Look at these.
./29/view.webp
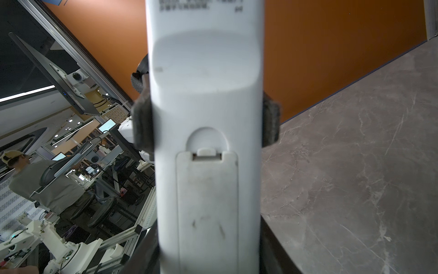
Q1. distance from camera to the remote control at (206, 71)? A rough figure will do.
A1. 61 mm.

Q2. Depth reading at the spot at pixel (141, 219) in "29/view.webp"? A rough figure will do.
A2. 727 mm.

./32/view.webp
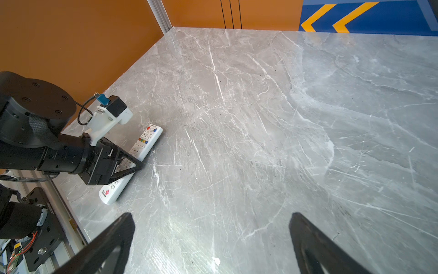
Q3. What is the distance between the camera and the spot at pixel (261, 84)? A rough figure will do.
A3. 394 mm.

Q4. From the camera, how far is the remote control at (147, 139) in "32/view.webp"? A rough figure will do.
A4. 374 mm.

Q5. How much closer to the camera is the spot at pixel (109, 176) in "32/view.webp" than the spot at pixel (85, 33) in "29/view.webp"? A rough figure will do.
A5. 265 mm.

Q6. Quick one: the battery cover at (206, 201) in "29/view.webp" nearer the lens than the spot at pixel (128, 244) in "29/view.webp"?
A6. Yes.

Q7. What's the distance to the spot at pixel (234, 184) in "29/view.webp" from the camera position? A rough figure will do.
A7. 64 mm.

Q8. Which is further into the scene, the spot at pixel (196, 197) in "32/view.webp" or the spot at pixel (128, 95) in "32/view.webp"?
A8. The spot at pixel (128, 95) in "32/view.webp".

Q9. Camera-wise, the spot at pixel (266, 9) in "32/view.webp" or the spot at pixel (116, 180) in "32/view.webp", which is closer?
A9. The spot at pixel (116, 180) in "32/view.webp".

